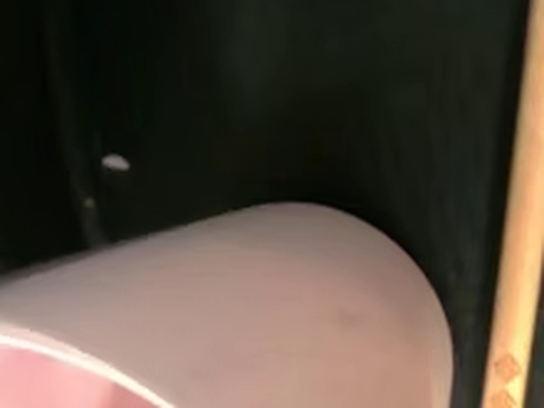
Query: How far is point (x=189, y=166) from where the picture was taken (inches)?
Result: 7
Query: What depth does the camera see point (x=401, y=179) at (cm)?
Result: 15
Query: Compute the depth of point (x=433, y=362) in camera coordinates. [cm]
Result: 13
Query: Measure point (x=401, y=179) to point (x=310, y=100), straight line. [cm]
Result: 2
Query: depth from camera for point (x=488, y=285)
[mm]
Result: 145
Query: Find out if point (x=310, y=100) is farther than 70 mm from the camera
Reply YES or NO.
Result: YES
